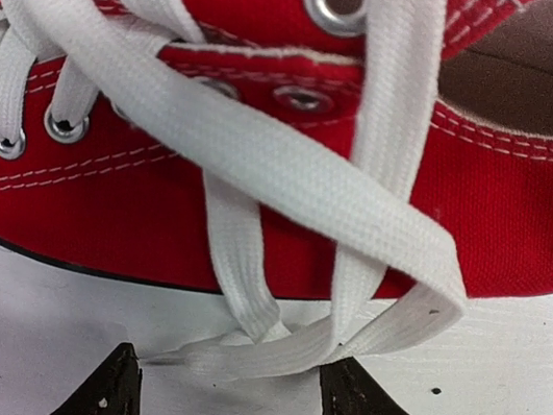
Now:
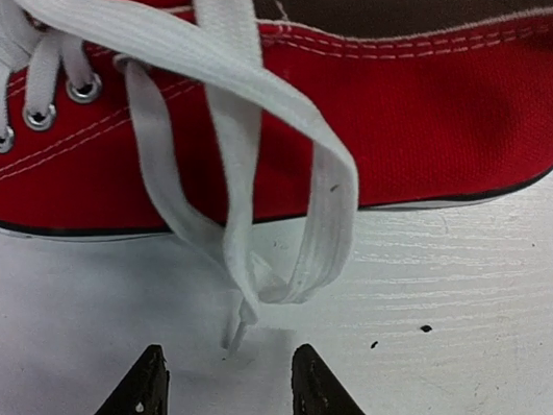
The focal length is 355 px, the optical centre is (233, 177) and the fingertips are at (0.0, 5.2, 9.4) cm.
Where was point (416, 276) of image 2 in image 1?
[439, 343]
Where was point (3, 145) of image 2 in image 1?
[11, 150]
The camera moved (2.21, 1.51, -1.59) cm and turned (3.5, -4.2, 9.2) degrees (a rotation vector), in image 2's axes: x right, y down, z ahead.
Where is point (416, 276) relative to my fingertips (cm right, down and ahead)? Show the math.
In image 1: (439, 343)
Lens distortion: too large to triangulate
Estimated depth ~ 9.9 cm
Right of the camera ~ 5.7 cm
Down from the camera ~ 3.1 cm
From the fingertips = (right, down, depth) - fingertips = (5.7, 3.1, 9.9) - (0.0, 5.2, 9.4) = (5.7, -2.1, 0.5) cm
Between the fingers? no
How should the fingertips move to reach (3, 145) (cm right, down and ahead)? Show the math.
In image 1: (11, 150)
Lens distortion: too large to triangulate
Estimated depth ~ 8.7 cm
Right of the camera ~ -6.6 cm
Down from the camera ~ -0.9 cm
From the fingertips = (right, down, depth) - fingertips = (-6.6, -0.9, 8.7) - (0.0, 5.2, 9.4) = (-6.6, -6.1, -0.7) cm
Between the fingers? no
